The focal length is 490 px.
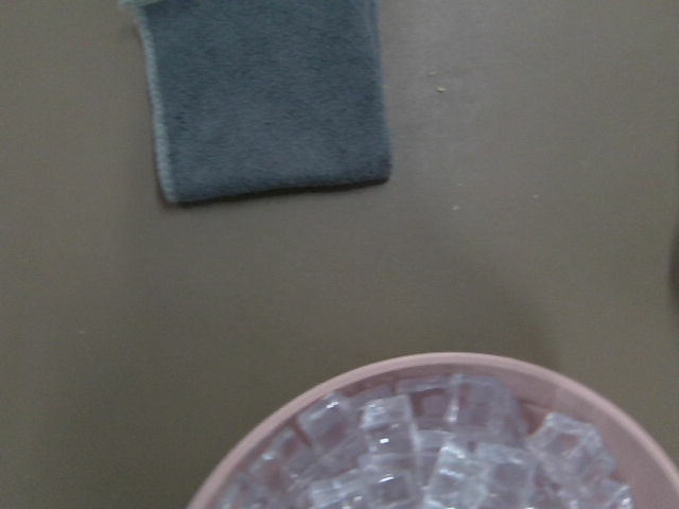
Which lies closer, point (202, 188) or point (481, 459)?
point (481, 459)

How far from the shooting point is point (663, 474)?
0.572 feet

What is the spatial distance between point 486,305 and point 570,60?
0.154 metres

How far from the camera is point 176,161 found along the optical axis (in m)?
0.255

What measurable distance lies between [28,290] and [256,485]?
160mm

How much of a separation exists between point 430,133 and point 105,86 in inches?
7.15

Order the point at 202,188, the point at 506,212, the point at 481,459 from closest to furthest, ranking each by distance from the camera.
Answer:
the point at 481,459
the point at 202,188
the point at 506,212

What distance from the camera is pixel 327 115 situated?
0.876 feet

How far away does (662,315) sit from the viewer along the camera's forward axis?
0.281 metres

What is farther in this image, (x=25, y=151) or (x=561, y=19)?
(x=561, y=19)

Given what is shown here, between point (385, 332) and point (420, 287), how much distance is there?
31mm

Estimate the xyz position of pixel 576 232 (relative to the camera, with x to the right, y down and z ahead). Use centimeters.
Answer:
(13.5, -1.2, 28.1)

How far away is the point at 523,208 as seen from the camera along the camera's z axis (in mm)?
280

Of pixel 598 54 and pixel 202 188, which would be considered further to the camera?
pixel 598 54

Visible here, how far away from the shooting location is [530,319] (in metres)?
0.275

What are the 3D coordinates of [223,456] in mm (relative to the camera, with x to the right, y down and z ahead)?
(-62, 108, 259)

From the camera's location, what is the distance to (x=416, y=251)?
0.899 ft

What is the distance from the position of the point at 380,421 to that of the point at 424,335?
70mm

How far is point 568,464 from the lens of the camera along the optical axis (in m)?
0.203

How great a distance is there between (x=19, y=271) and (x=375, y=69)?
0.220 metres

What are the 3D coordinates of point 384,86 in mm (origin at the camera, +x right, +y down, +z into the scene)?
(25, -95, 279)

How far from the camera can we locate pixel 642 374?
0.910 feet

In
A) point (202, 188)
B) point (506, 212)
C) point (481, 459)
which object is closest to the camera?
point (481, 459)
